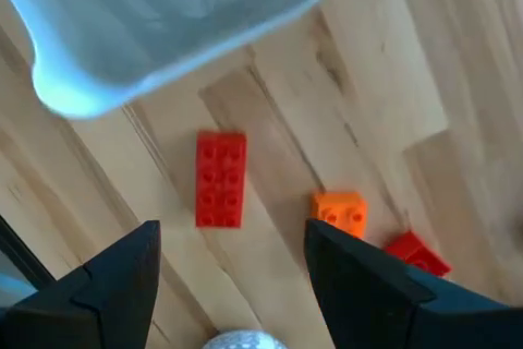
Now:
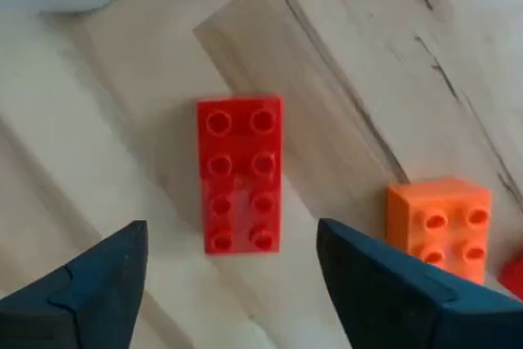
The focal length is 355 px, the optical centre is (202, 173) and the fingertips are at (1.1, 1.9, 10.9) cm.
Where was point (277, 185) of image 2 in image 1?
[241, 190]
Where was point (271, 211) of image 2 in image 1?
[236, 205]
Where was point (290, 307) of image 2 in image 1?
[248, 264]
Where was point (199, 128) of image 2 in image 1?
[197, 154]
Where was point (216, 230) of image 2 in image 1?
[203, 213]
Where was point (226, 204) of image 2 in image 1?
[210, 199]
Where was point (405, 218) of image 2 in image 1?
[317, 214]
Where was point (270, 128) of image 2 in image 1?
[239, 158]
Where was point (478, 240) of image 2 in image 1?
[357, 231]
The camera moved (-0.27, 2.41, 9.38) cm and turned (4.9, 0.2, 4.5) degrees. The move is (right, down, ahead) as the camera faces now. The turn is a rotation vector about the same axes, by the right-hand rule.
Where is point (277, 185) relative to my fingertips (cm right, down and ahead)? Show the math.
Match in image 1: (241, 190)
Lens distortion: small
Corrected for the turn = (241, 190) rotated by (-4.9, -0.2, -4.5) degrees = (242, 217)
Shift in x = 242 - 277 = -35 px
Pixels from centre = 242 - 202 = 40 px
Depth = (focal length * move right - pixels from centre * move ahead) / shift = (355 * (-0.27) - 40 * 9.38) / (-35) = (-95.85 - 375.2) / (-35) = -471.05 / (-35) = 13.5 cm
Right of the camera = (x - centre x) * depth / focal length = (277 - 202) * 13.5 / 355 = 2.9 cm
Down from the camera = (y - centre y) * depth / focal length = (185 - 173) * 13.5 / 355 = 0.5 cm
Offset = (right, down, depth) - fingertips = (2.9, 0.5, 13.5) - (1.1, 1.9, 10.9) = (1.8, -1.4, 2.6) cm
If I closed now, would that point be between the fingertips? no
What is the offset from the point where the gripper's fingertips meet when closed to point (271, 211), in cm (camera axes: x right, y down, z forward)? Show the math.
Match in image 1: (236, 205)
Lens distortion: small
Corrected for the turn = (236, 205) rotated by (-4.9, -0.2, -4.5) degrees = (239, 233)
Shift in x = 239 - 271 = -32 px
Pixels from centre = 239 - 202 = 37 px
Depth = (focal length * move right - pixels from centre * move ahead) / shift = (355 * (-0.27) - 37 * 9.38) / (-32) = (-95.85 - 347.06) / (-32) = -442.91 / (-32) = 13.8 cm
Right of the camera = (x - centre x) * depth / focal length = (271 - 202) * 13.8 / 355 = 2.7 cm
Down from the camera = (y - centre y) * depth / focal length = (211 - 173) * 13.8 / 355 = 1.5 cm
Offset = (right, down, depth) - fingertips = (2.7, 1.5, 13.8) - (1.1, 1.9, 10.9) = (1.6, -0.4, 2.9) cm
If I closed now, would that point be between the fingertips? no
